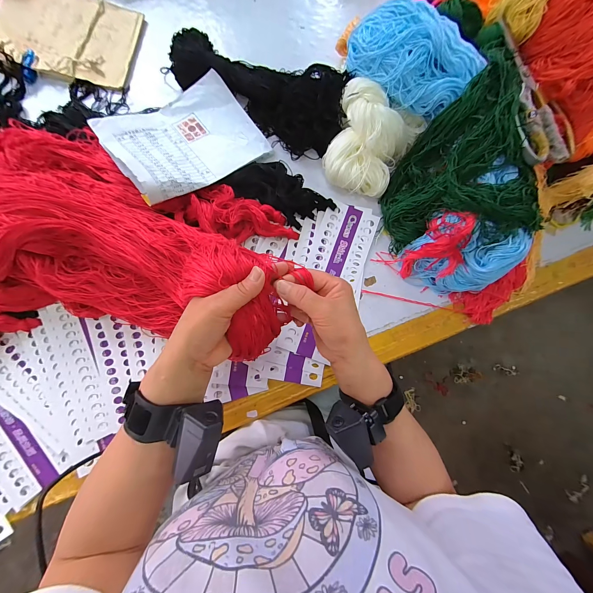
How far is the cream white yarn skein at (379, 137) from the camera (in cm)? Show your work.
Opposite edges: (385, 93), (330, 183)
Real size ~ 15.8 cm
Apparent size = sqrt((385 - 330)**2 + (183 - 93)**2) = 105 px
Focal length ~ 260 px
Distance = focal length * real size / apparent size = 260 * 15.8 / 105 = 39.1 cm
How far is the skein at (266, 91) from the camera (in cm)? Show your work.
Opposite edges: (170, 71), (343, 119)
Real size ~ 28.1 cm
Apparent size = sqrt((343 - 170)**2 + (119 - 71)**2) = 180 px
Distance = focal length * real size / apparent size = 260 * 28.1 / 180 = 40.6 cm
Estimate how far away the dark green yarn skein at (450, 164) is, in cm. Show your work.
Opposite edges: (499, 49), (528, 232)
Real size ~ 26.3 cm
Apparent size = sqrt((528 - 499)**2 + (232 - 49)**2) = 185 px
Distance = focal length * real size / apparent size = 260 * 26.3 / 185 = 37.0 cm
